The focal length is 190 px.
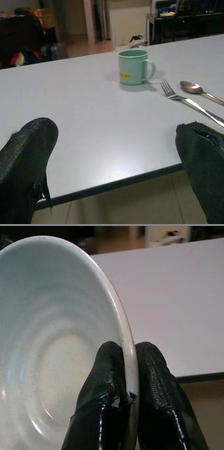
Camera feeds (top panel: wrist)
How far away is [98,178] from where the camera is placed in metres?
0.263

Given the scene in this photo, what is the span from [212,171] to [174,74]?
1.632 ft

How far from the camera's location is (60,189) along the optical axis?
9.86 inches

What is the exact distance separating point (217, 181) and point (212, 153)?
0.010 m

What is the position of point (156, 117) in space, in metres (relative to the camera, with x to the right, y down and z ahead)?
(0.086, 0.011, 0.373)

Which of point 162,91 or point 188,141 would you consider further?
point 162,91

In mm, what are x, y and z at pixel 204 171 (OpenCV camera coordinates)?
(37, 24, 78)

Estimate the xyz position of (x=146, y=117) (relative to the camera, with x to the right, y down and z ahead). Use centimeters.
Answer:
(6.6, 1.1, 37.5)

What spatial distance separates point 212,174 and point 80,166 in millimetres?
232

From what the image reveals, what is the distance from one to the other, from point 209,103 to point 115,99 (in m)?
0.200

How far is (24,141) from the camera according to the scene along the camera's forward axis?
0.070 meters

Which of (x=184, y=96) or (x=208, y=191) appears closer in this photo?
(x=208, y=191)

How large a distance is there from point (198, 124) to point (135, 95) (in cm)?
36.7

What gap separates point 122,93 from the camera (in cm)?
46.7

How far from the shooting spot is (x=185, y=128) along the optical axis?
3.69 inches

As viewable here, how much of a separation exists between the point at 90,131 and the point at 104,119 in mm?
45

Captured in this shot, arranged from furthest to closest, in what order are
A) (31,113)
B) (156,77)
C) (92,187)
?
(156,77), (31,113), (92,187)

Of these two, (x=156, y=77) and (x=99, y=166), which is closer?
(x=99, y=166)

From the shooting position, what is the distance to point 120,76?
0.502 metres

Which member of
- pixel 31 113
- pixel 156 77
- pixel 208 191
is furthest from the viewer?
pixel 156 77

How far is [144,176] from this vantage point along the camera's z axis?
264 millimetres

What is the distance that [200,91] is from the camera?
1.422 feet

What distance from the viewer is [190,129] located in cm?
8.9
